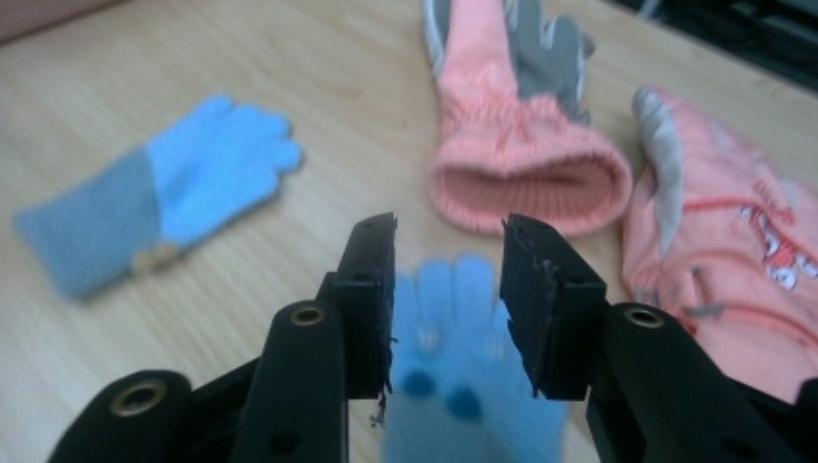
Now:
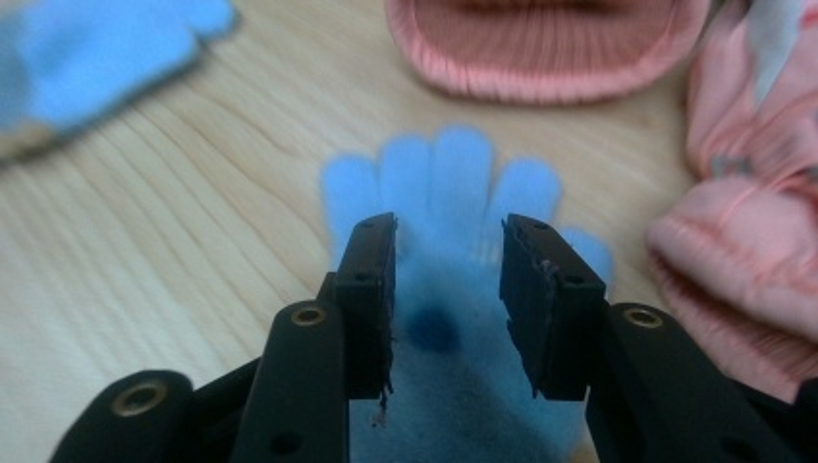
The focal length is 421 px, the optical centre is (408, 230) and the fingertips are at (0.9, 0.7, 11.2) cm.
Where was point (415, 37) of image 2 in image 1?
[443, 193]
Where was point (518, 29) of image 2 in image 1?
[512, 192]
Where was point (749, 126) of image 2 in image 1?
[658, 269]
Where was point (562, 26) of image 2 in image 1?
[540, 191]
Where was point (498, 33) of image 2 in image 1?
[499, 194]
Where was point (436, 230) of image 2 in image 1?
[460, 333]
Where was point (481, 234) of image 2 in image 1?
[491, 338]
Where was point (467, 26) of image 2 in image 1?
[479, 188]
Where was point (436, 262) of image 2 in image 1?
[461, 355]
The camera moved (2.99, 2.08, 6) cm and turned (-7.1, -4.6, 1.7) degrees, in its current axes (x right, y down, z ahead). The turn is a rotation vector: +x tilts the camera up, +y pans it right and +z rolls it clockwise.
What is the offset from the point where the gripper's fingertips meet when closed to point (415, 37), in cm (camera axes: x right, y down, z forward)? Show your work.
Same point in image 1: (443, 193)
Lens distortion: small
Without the rotation = (443, 193) rotated by (7.1, 4.6, -1.7) degrees = (476, 137)
Shift in y = 137 - 37 = 100 px
Pixels from centre = 137 - 230 = -93 px
Depth = (focal length * move down - pixels from centre * move ahead) / shift = (421 * 2.08 - (-93) * 6) / 100 = (875.68 - (-558)) / 100 = 1433.68 / 100 = 14.3 cm
Right of the camera = (x - centre x) * depth / focal length = (415 - 408) * 14.3 / 421 = 0.2 cm
Down from the camera = (y - centre y) * depth / focal length = (37 - 230) * 14.3 / 421 = -6.6 cm
Offset = (right, down, depth) - fingertips = (0.2, -6.6, 14.3) - (0.9, 0.7, 11.2) = (-0.7, -7.3, 3.1) cm
If I closed now, would that point be between the fingertips? no
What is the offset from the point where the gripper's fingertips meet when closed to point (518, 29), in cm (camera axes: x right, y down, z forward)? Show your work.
Same point in image 1: (512, 192)
Lens distortion: small
Without the rotation = (512, 192) rotated by (7.1, 4.6, -1.7) degrees = (549, 133)
Shift in y = 133 - 29 = 104 px
Pixels from centre = 133 - 230 = -97 px
Depth = (focal length * move down - pixels from centre * move ahead) / shift = (421 * 2.08 - (-97) * 6) / 104 = (875.68 - (-582)) / 104 = 1457.68 / 104 = 14.0 cm
Right of the camera = (x - centre x) * depth / focal length = (518 - 408) * 14.0 / 421 = 3.7 cm
Down from the camera = (y - centre y) * depth / focal length = (29 - 230) * 14.0 / 421 = -6.7 cm
Offset = (right, down, depth) - fingertips = (3.7, -6.7, 14.0) - (0.9, 0.7, 11.2) = (2.8, -7.4, 2.8) cm
If I closed now, would that point be between the fingertips? no
